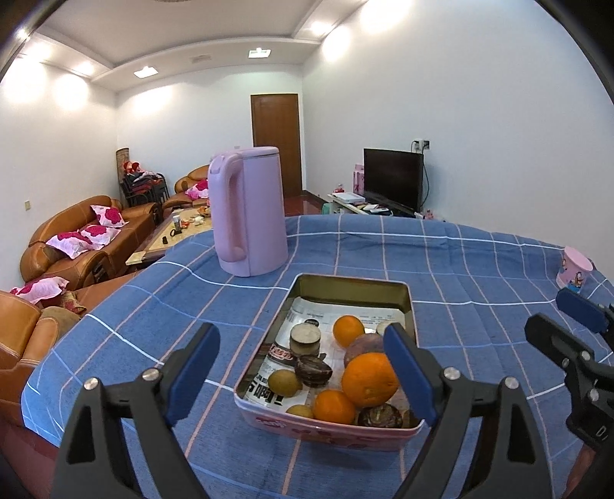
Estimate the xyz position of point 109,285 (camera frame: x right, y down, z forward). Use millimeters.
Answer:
(-1195, 141, 1108)

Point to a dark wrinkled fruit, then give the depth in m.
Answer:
(313, 370), 0.194 m

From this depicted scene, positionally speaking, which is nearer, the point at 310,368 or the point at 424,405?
the point at 424,405

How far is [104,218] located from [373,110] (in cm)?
318.2

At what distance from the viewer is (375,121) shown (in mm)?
1950

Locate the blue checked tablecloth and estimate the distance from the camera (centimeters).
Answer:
[153, 307], 29.6 centimeters

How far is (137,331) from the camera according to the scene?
0.252 metres

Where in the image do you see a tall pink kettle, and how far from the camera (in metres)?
(249, 211), 0.361 metres

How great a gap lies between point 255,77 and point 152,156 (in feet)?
7.674

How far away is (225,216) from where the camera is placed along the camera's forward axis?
1.000ft

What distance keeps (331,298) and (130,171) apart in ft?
13.549

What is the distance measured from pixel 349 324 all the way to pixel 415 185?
5.293 ft

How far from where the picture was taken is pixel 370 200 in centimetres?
208.0

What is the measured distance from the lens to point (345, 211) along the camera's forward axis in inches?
86.82

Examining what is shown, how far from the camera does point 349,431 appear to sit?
0.433 ft

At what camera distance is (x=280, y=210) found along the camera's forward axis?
16.19 inches

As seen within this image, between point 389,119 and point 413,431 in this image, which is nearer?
point 413,431

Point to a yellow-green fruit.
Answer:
(283, 381)

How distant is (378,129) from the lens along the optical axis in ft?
6.392

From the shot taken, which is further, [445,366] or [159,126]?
[159,126]

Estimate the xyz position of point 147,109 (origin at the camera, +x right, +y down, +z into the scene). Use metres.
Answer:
(-2.725, -2.742, 2.857)

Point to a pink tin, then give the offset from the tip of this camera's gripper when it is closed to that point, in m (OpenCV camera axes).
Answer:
(325, 427), offset (0.018, 0.082, 0.006)
